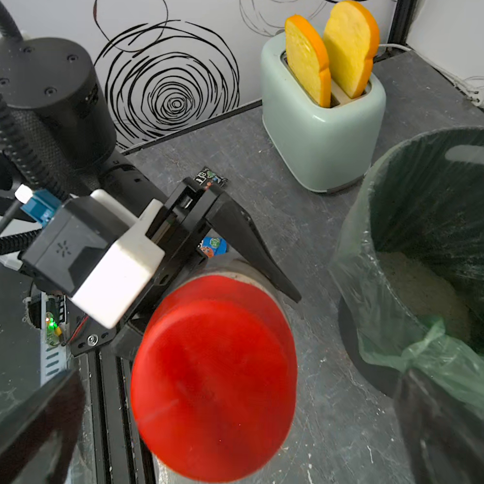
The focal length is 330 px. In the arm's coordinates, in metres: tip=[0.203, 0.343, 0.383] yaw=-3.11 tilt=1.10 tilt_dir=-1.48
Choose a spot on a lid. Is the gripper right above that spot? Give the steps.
Lid: pixel (215, 384)
Spot straight below the gripper: (244, 390)
Error right in the image ≈ -0.009 m
Error up in the image ≈ 0.001 m
Image right, in the arm's axes = (cos(yaw), sin(yaw)) = (cos(-3.11), sin(-3.11)) = (-1.000, -0.032)
Image up, in the arm's axes = (-sin(yaw), cos(yaw)) = (0.032, -1.000)
Move = error right · image right + error up · image up = -0.009 · (-1.000, -0.032) + 0.001 · (0.032, -1.000) = (0.009, -0.001) m
Target = tip + move = (0.203, 0.343) + (0.009, -0.001) = (0.212, 0.342) m
Distance to move = √(0.009² + (-0.001)²) = 0.009 m
Lined up (within 0.02 m)? 0.009 < 0.02, so yes
